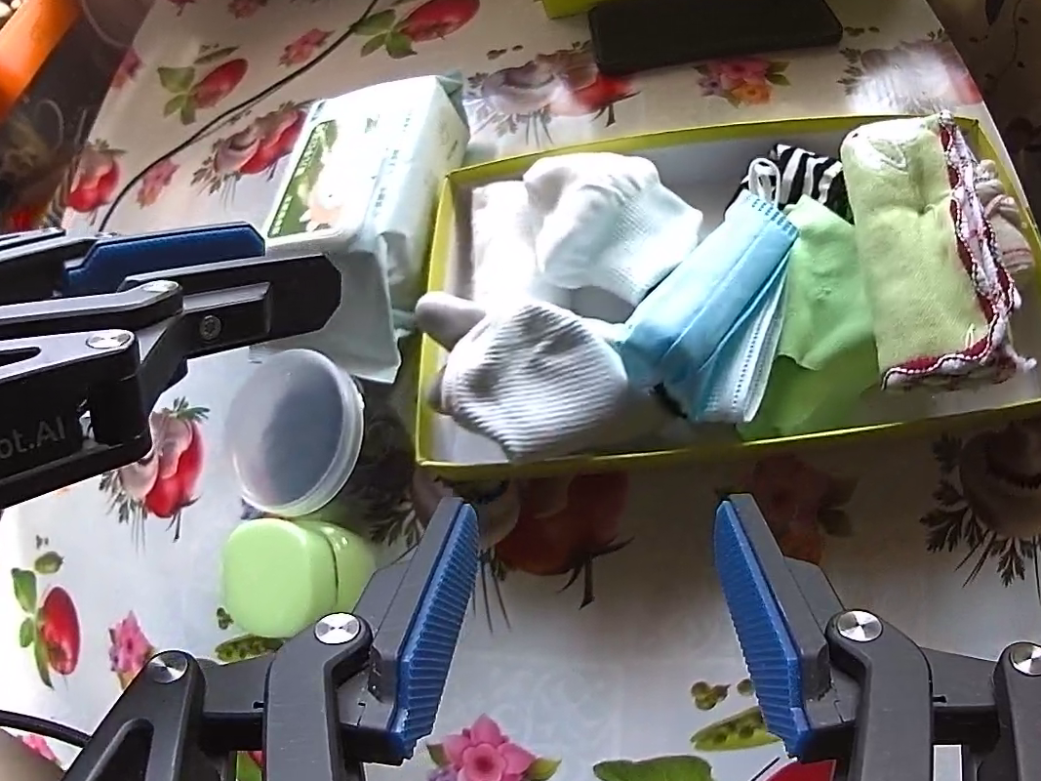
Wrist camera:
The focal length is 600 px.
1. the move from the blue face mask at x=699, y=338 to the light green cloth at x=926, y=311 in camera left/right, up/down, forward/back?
right: 80 mm, up: 9 mm, back: 9 mm
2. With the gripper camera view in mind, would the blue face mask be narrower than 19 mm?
no
